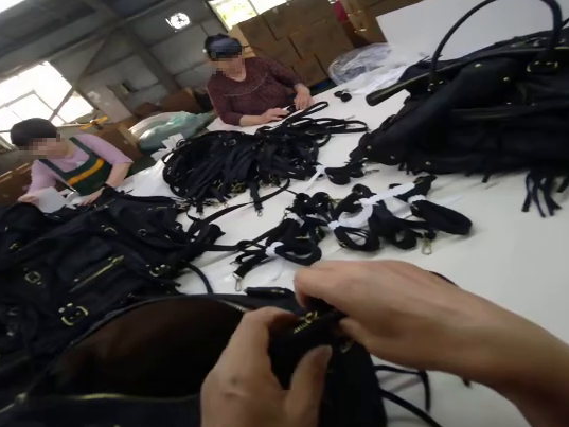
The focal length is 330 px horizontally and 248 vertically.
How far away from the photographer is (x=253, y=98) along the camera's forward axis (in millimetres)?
1649

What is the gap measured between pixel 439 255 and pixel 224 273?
1.211 feet

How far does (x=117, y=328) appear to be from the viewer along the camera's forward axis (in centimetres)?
33.8

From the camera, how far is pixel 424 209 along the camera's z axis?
58.7 cm

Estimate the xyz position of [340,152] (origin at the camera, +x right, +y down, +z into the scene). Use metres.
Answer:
(0.158, -0.238, 0.978)

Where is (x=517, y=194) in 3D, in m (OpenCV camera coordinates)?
(0.358, -0.047, 0.586)

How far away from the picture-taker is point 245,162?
1013 mm

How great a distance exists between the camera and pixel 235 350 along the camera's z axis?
261mm

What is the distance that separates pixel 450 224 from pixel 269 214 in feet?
1.27

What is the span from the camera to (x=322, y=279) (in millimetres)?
259

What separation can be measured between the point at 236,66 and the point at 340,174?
44.30 inches

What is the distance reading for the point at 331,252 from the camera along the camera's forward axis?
0.60 metres

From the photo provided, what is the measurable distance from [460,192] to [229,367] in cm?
53.9

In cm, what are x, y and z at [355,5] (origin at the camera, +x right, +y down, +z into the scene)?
(100.3, -372.5, 407.2)

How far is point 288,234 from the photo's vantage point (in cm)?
67.6

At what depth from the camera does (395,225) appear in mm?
583
